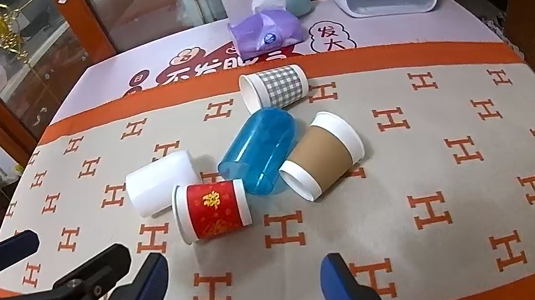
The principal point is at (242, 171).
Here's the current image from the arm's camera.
What are the coordinates, in centimeters, of the purple tissue pack in a camera-centered frame with axes x right, y down, z forward? (5.3, -29.4, 52.3)
